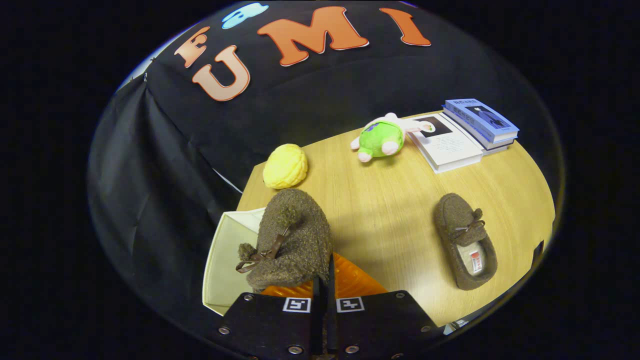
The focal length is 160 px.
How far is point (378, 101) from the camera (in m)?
0.562
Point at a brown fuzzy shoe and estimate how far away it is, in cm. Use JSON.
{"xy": [292, 240], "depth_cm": 12.4}
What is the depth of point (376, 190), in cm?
40.7
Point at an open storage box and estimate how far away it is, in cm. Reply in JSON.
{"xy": [227, 259], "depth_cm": 26.3}
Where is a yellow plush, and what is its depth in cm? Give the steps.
Position in the image: (285, 166)
Opposite edges: (262, 171), (307, 161)
Size in pixels = √((307 - 262)² + (171 - 161)²) = 46 px
Real size ≈ 14.8 cm
Distance from the camera = focal length · real size / size in pixels = 160 · 14.8 / 46 = 51.5 cm
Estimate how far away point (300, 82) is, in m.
0.519
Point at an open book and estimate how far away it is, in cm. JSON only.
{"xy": [447, 145], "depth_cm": 35.1}
